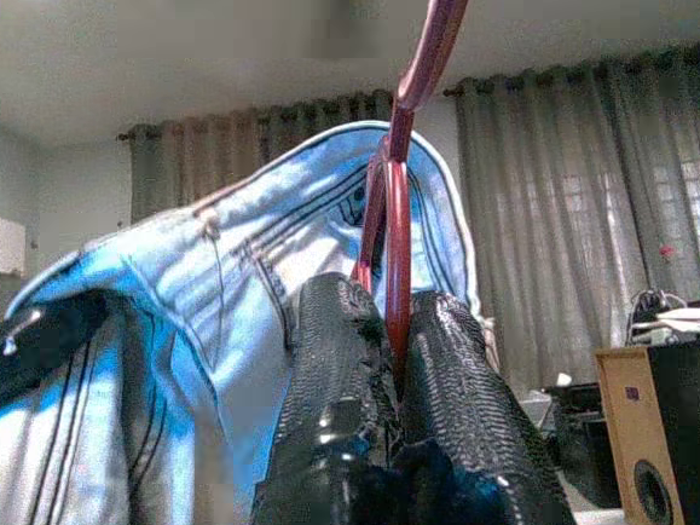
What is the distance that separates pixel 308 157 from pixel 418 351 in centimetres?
12.8

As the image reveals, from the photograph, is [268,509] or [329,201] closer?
[268,509]

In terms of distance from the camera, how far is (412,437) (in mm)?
64

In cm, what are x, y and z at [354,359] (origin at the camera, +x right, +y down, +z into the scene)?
(0.1, 1.3, 6.4)

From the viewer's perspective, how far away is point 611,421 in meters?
0.86

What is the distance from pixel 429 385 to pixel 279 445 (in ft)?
0.07

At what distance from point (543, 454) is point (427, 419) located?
0.01 metres

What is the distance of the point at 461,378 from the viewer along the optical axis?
0.07 metres

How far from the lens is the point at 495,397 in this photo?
6.4 centimetres

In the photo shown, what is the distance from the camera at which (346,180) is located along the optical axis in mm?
187

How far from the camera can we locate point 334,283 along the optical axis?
0.260ft

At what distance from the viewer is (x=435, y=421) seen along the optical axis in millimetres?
62

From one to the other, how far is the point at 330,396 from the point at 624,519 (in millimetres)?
1016

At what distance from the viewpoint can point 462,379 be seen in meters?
0.07

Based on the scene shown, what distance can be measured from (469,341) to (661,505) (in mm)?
883

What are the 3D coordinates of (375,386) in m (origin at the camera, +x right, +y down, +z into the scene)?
(0.003, 0.016, 0.062)

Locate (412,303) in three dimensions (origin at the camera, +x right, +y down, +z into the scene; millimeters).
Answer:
(11, 7, 84)

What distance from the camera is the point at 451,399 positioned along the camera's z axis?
6.3cm

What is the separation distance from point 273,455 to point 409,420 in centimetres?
1.9
